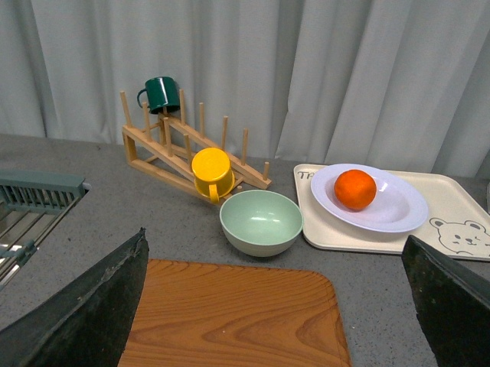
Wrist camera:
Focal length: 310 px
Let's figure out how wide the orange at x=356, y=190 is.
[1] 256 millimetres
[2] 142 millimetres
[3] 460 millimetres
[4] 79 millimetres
4
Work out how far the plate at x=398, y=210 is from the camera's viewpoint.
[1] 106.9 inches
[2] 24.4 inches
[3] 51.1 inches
2
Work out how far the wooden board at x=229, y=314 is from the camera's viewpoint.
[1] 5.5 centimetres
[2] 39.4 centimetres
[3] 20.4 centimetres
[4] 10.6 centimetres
2
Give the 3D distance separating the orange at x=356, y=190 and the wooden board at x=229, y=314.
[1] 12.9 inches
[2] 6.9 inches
1
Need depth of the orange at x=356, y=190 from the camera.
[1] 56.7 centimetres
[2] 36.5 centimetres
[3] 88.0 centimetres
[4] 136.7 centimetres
1
